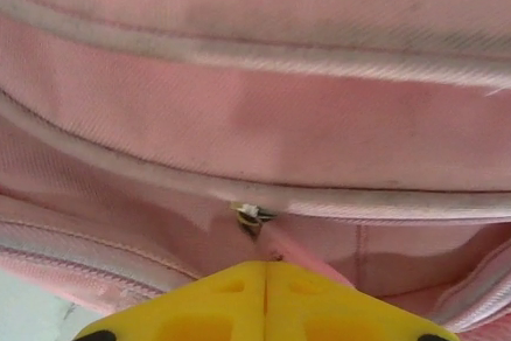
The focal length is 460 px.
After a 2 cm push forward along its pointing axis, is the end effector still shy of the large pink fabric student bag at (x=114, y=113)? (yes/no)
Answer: no
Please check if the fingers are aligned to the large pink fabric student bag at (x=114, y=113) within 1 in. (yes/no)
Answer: no
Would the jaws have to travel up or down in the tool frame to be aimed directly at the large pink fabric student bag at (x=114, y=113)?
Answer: up
